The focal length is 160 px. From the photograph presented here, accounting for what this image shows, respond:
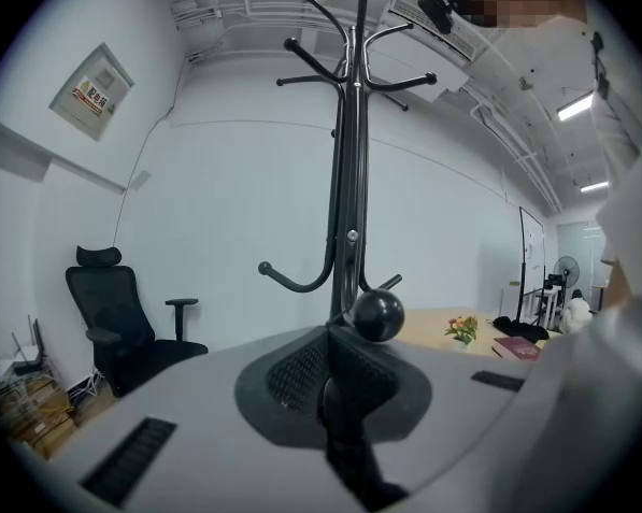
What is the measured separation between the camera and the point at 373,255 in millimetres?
1149

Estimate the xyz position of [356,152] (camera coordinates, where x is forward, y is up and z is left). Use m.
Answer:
(0.189, 0.139, -0.047)

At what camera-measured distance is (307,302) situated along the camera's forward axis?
1.074 metres

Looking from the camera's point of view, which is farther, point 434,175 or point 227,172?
point 434,175

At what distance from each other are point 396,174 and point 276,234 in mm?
1086

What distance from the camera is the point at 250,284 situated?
39.86 inches

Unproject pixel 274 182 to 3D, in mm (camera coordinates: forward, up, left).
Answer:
(1042, 515, 324)

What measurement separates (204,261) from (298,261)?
63.8 centimetres

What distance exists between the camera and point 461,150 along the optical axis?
1.356 metres

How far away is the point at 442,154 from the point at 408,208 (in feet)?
2.965

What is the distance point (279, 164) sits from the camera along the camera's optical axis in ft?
3.435

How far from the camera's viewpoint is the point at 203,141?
953mm

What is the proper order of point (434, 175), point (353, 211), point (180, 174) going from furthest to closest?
point (434, 175), point (180, 174), point (353, 211)

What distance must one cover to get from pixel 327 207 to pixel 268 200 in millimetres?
409

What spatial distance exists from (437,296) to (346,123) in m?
1.542

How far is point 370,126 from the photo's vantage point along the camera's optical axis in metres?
1.163

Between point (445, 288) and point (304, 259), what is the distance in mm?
1288

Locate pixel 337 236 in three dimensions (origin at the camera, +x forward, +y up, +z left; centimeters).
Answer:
(18.9, 2.4, -1.9)

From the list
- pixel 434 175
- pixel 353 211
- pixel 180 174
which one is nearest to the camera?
pixel 353 211

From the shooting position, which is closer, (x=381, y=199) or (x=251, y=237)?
(x=251, y=237)

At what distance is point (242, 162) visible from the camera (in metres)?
1.006

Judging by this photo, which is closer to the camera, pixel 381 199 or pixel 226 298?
pixel 226 298

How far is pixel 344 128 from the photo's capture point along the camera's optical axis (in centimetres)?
19.4
